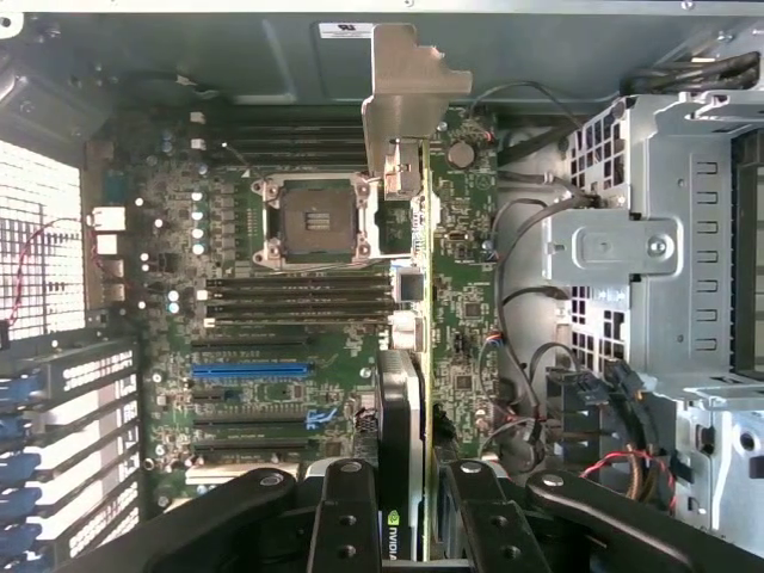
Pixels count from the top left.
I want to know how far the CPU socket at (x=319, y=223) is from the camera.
about 0.369 m
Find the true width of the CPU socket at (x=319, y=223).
about 0.086 m
